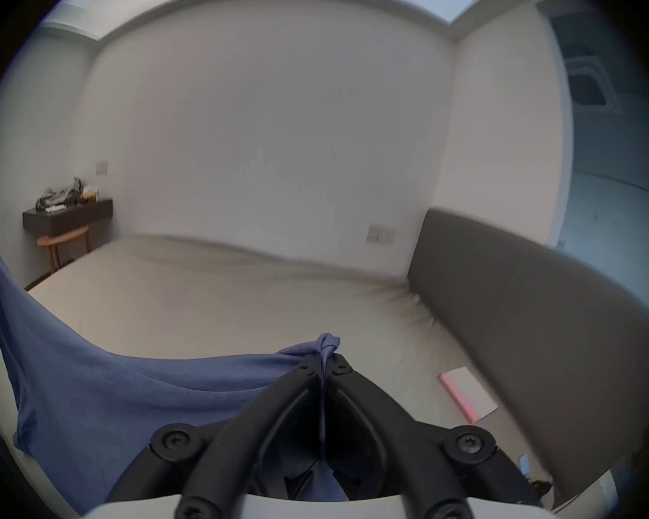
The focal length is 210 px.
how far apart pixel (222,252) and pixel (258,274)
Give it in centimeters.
32.4 cm
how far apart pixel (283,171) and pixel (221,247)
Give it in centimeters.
59.2 cm
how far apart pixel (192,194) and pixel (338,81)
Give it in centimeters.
110.7 cm
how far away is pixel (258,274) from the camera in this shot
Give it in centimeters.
100.6 cm
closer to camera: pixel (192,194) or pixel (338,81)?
pixel (338,81)
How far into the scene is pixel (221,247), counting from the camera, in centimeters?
120.0 cm
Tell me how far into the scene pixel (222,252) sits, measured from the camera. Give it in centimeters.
114.2 cm
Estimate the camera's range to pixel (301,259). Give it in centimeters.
130.6 cm
